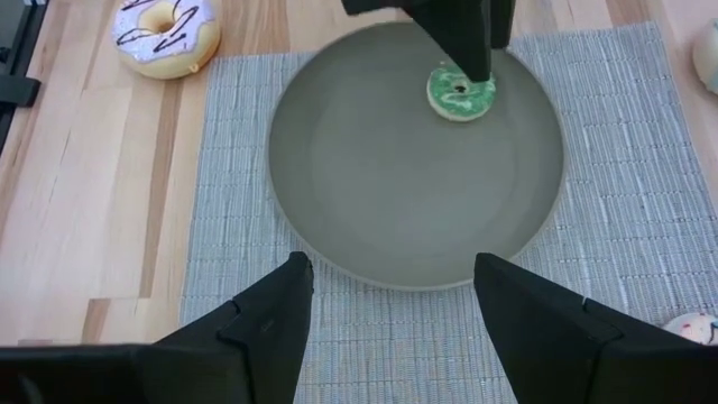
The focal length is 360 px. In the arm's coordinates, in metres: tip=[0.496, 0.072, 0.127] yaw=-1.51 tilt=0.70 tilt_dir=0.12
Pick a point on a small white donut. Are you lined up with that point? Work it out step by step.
Small white donut: pixel (701, 55)
Where the gripper would land if it went straight down: (386, 301)
Gap right in the image ≈ 0.234 m
Gap up in the image ≈ 0.173 m
Image right, in the arm's axes = (cos(yaw), sin(yaw)) = (cos(-1.51), sin(-1.51)) = (0.061, -0.998)
Image up, in the arm's axes = (-sin(yaw), cos(yaw)) = (0.998, 0.061)
Move = gap right × image right + gap up × image up = 0.234 × (0.061, -0.998) + 0.173 × (0.998, 0.061) = (0.187, -0.223) m
New position = tip + move = (0.496, 0.072) + (0.187, -0.223) = (0.683, -0.151) m
Distance to move = √(0.187² + (-0.223)²) = 0.291 m
Lined up (within 0.02 m)? 0.291 ≥ 0.02, so no
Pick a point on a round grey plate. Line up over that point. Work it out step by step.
Round grey plate: pixel (412, 190)
Where the gripper would land if it went straight down: (386, 301)
Gap right in the image ≈ 0.019 m
Gap up in the image ≈ 0.074 m
Image right, in the arm's axes = (cos(yaw), sin(yaw)) = (cos(-1.51), sin(-1.51)) = (0.061, -0.998)
Image up, in the arm's axes = (-sin(yaw), cos(yaw)) = (0.998, 0.061)
Move = gap right × image right + gap up × image up = 0.019 × (0.061, -0.998) + 0.074 × (0.998, 0.061) = (0.075, -0.014) m
New position = tip + move = (0.496, 0.072) + (0.075, -0.014) = (0.571, 0.058) m
Distance to move = √(0.075² + (-0.014)²) = 0.076 m
Lined up already (within 0.02 m)? 0.076 ≥ 0.02, so no
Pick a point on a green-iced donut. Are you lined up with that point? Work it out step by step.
Green-iced donut: pixel (460, 97)
Where the gripper would land if it went straight down: (386, 301)
Gap right in the image ≈ 0.053 m
Gap up in the image ≈ 0.137 m
Image right, in the arm's axes = (cos(yaw), sin(yaw)) = (cos(-1.51), sin(-1.51)) = (0.061, -0.998)
Image up, in the arm's axes = (-sin(yaw), cos(yaw)) = (0.998, 0.061)
Move = gap right × image right + gap up × image up = 0.053 × (0.061, -0.998) + 0.137 × (0.998, 0.061) = (0.140, -0.045) m
New position = tip + move = (0.496, 0.072) + (0.140, -0.045) = (0.636, 0.027) m
Distance to move = √(0.140² + (-0.045)²) = 0.147 m
Lined up (within 0.02 m)? 0.147 ≥ 0.02, so no
